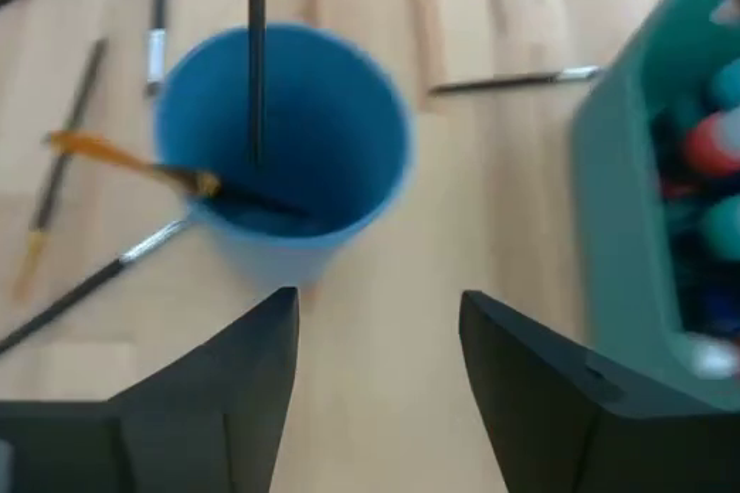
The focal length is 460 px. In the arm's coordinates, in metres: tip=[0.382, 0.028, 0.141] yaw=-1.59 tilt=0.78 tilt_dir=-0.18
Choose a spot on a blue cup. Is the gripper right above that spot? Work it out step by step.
Blue cup: at (332, 172)
Spot straight below the gripper: (317, 384)
Gap right in the picture ≈ -0.002 m
Gap up in the picture ≈ 0.096 m
Picture right, in the arm's axes = (cos(yaw), sin(yaw)) = (cos(-1.59), sin(-1.59)) = (-0.019, -1.000)
Picture up, in the arm's axes = (-sin(yaw), cos(yaw)) = (1.000, -0.019)
Move = gap right * picture right + gap up * picture up = -0.002 * (-0.019, -1.000) + 0.096 * (1.000, -0.019) = (0.096, 0.000) m
Goal = tip + move = (0.382, 0.028) + (0.096, 0.000) = (0.478, 0.028) m
Length of the move = sqrt(0.096^2 + 0.000^2) = 0.096 m
Lined up (within 0.02 m)? 0.096 >= 0.02, so no
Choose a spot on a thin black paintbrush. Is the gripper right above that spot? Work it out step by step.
Thin black paintbrush: at (136, 252)
Spot straight below the gripper: (317, 384)
Gap right in the picture ≈ -0.101 m
Gap up in the picture ≈ 0.066 m
Picture right, in the arm's axes = (cos(yaw), sin(yaw)) = (cos(-1.59), sin(-1.59)) = (-0.019, -1.000)
Picture up, in the arm's axes = (-sin(yaw), cos(yaw)) = (1.000, -0.019)
Move = gap right * picture right + gap up * picture up = -0.101 * (-0.019, -1.000) + 0.066 * (1.000, -0.019) = (0.068, 0.100) m
Goal = tip + move = (0.382, 0.028) + (0.068, 0.100) = (0.450, 0.128) m
Length of the move = sqrt(0.068^2 + 0.100^2) = 0.121 m
Lined up (within 0.02 m)? 0.121 >= 0.02, so no
